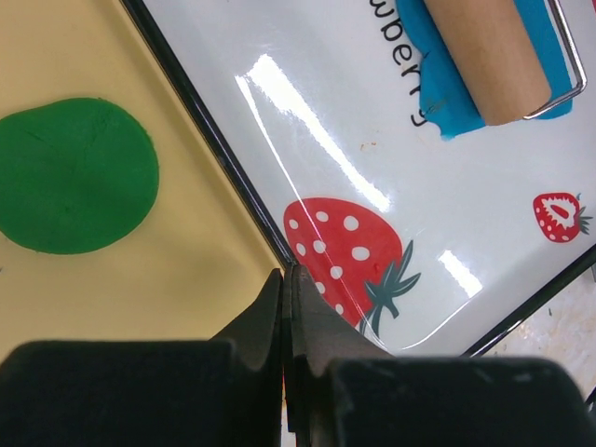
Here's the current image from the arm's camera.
1. If the robot picked up the green disc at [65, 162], would it need to carry it left or right to reach the blue dough?
right
2. Does the gripper lie to the right of the wooden rolling pin in the frame?
no
3. To drag the blue dough across to the wooden rolling pin, does it go up or down in the image?
up
